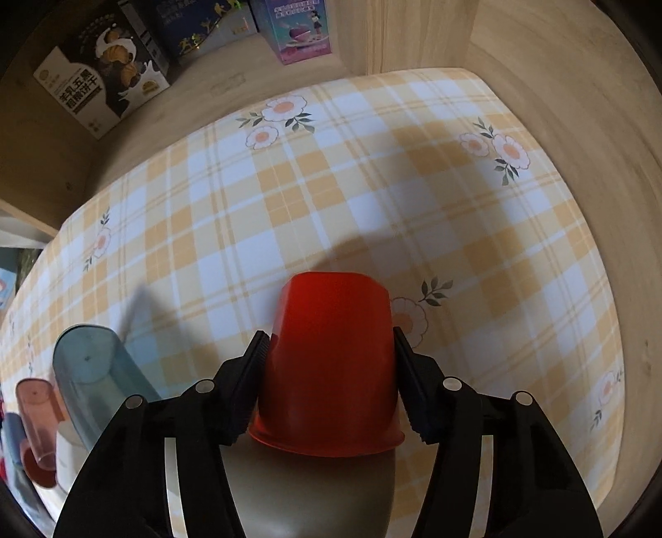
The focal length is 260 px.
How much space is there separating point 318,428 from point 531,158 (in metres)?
0.245

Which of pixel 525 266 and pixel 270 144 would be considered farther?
pixel 270 144

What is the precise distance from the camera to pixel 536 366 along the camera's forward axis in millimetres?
114

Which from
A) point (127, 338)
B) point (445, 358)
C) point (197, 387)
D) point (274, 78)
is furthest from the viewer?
point (274, 78)

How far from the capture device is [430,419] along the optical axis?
0.065 meters

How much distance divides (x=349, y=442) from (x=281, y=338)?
0.151 feet

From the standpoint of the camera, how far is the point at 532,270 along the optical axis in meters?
0.129

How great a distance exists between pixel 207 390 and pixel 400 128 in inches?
7.82

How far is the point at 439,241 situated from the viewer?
0.462ft

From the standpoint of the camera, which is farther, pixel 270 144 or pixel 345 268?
pixel 270 144

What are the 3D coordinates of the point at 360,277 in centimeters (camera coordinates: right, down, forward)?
(1.3, 0.1, 10.1)

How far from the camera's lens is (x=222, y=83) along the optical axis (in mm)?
241

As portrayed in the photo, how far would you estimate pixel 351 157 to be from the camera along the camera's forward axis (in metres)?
0.160

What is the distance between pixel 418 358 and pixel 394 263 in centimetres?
6.3

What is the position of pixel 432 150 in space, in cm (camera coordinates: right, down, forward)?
(7.6, -9.0, 15.7)

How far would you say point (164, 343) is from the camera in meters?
0.142

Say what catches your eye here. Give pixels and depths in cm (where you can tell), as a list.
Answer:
- beige cup (310,497)
- red cup (331,356): 8.6 cm
- wooden wall (579,104)

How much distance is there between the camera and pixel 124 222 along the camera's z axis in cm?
17.2
